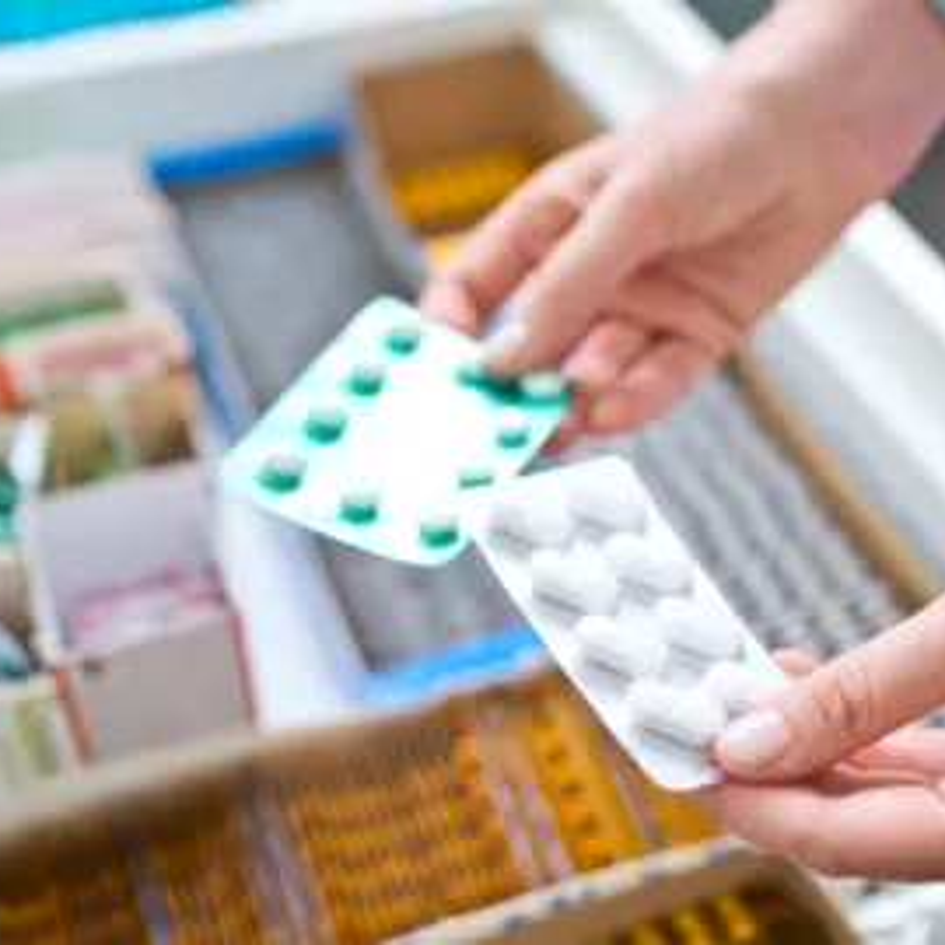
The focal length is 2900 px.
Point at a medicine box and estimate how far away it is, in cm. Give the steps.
Position in the image: (134, 614)
Opposite edges: (103, 484), (169, 743)
Apparent span = √((169 - 103)² + (743 - 484)²) = 267 px
Real span ≈ 7.9 cm
Depth = focal length × real span / apparent span = 2900 × 7.9 / 267 = 85.8 cm
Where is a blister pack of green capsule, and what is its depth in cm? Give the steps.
Position in the image: (393, 435)
Opposite edges: (225, 484), (565, 386)
Apparent span = √((565 - 225)² + (484 - 386)²) = 354 px
Real span ≈ 9.3 cm
Depth = focal length × real span / apparent span = 2900 × 9.3 / 354 = 76.2 cm
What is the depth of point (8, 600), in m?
0.857
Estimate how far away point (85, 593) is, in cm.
87.0
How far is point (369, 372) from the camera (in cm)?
77.8
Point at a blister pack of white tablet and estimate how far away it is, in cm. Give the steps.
Position in the image: (624, 614)
Opposite edges: (526, 477), (719, 778)
Apparent span = √((719 - 526)² + (778 - 477)²) = 358 px
Real span ≈ 8.6 cm
Depth = focal length × real span / apparent span = 2900 × 8.6 / 358 = 69.7 cm
